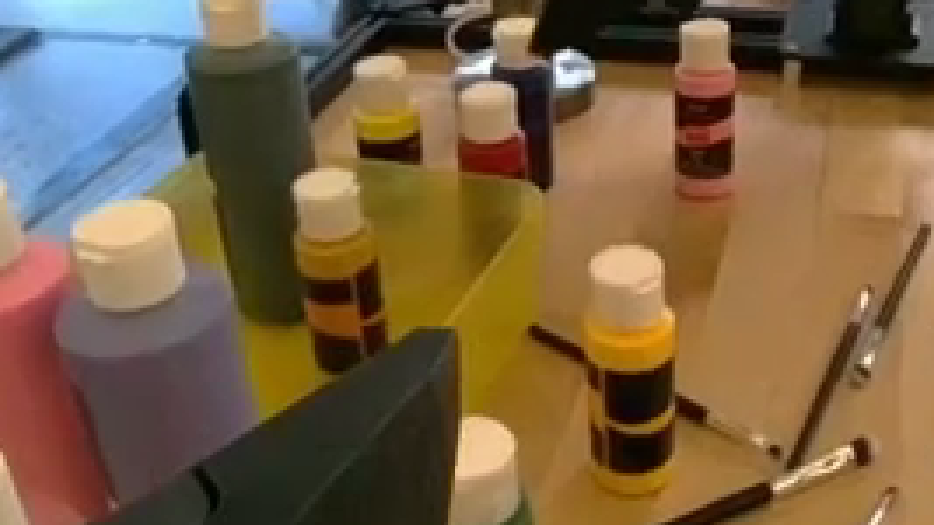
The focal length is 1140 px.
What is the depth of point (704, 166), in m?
0.645
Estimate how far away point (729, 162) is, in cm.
65.4
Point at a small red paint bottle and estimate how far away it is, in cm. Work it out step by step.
Pixel: (491, 138)
Endpoints: (493, 82), (493, 173)
Size in pixels = 173 - 82 = 91 px
Real size ≈ 4.5 cm
Distance = focal length · real size / size in pixels = 1140 · 4.5 / 91 = 56.4 cm
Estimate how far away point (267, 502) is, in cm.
7.0
